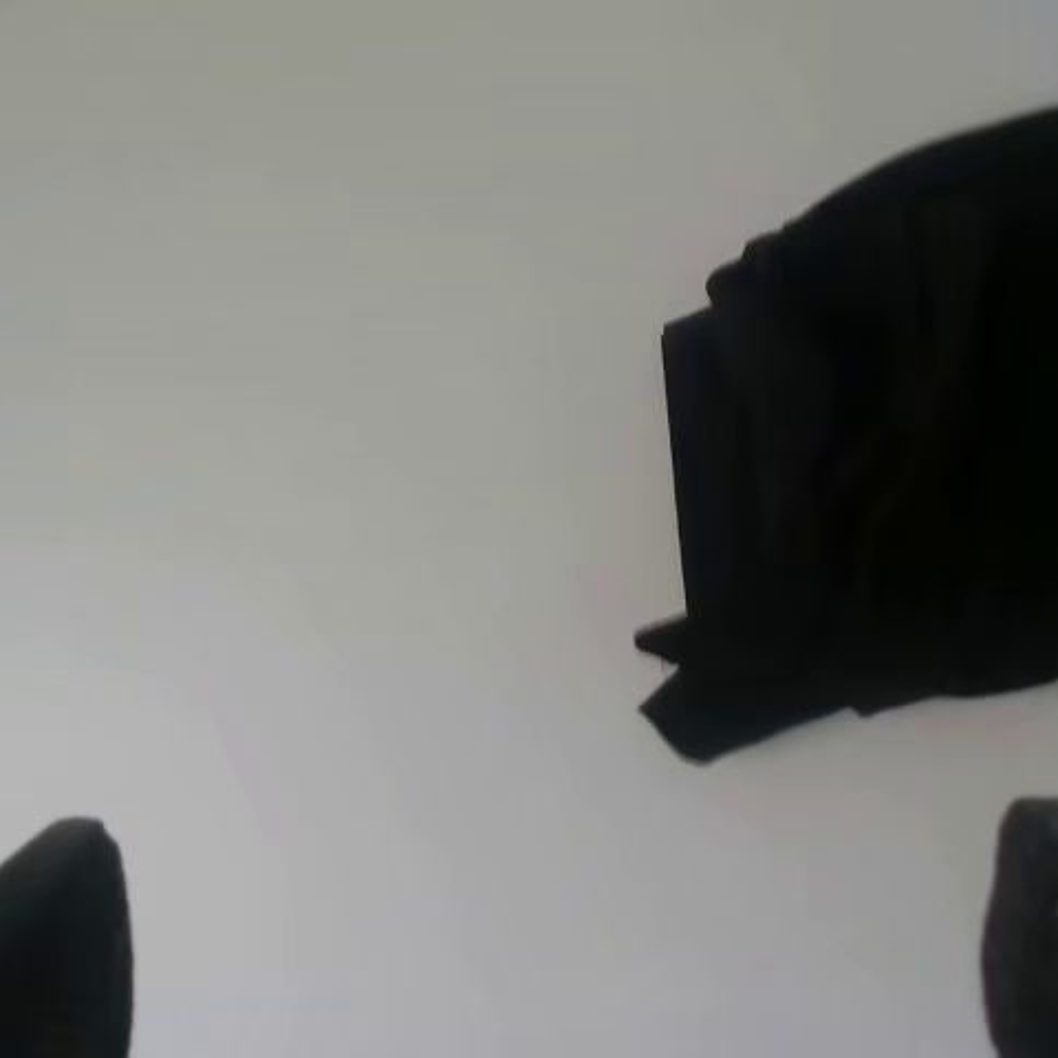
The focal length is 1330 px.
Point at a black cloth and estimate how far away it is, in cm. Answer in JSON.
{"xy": [935, 380], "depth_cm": 40.2}
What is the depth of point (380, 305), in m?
0.443
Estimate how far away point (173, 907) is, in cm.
42.5
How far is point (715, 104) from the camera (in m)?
0.439
